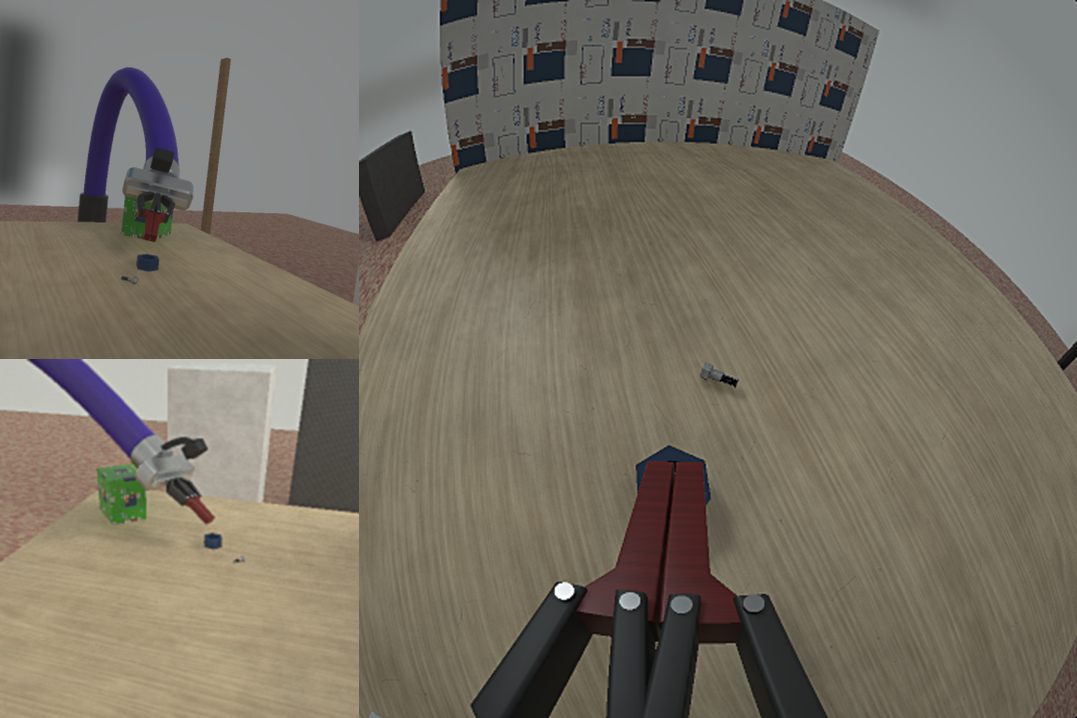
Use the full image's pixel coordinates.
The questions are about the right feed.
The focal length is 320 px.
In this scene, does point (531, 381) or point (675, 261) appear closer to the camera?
point (531, 381)

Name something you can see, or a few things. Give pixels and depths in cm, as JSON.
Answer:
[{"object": "bolt", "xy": [717, 376], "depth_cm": 19.0}]

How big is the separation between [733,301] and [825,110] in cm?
69.9

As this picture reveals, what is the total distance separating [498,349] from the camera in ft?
0.587

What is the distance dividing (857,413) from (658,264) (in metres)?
0.195

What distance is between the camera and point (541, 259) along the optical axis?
244mm

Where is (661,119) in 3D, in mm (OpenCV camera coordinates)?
(-104, -472, 505)

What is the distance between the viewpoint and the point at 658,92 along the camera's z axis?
45.6 cm

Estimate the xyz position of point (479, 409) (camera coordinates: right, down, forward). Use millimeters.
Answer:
(-139, 30, 151)

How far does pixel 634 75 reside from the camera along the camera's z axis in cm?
41.3

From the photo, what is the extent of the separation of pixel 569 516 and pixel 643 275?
186mm

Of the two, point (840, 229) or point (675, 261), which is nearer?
point (675, 261)

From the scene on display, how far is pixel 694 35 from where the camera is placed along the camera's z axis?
0.379 metres

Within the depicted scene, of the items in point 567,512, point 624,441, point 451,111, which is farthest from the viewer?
point 451,111

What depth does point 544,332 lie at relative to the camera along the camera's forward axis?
0.639 feet

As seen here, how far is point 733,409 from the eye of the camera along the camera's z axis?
186 mm

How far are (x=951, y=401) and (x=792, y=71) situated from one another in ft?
2.321

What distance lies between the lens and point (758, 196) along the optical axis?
40.4 centimetres
